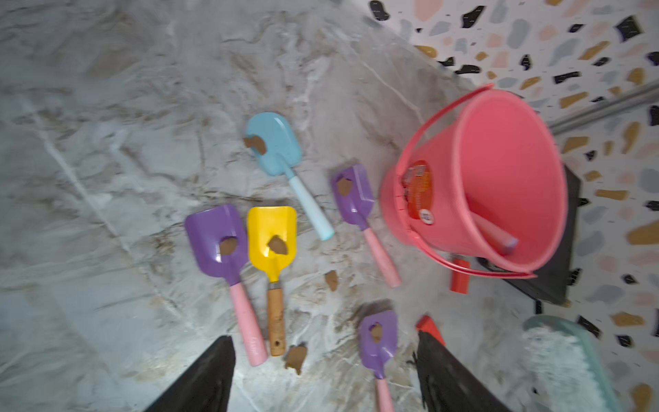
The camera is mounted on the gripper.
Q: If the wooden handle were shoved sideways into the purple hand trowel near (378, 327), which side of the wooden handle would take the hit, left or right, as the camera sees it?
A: right
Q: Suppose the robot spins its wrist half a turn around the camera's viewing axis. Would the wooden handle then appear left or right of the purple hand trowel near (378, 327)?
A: right
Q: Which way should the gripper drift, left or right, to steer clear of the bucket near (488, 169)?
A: left
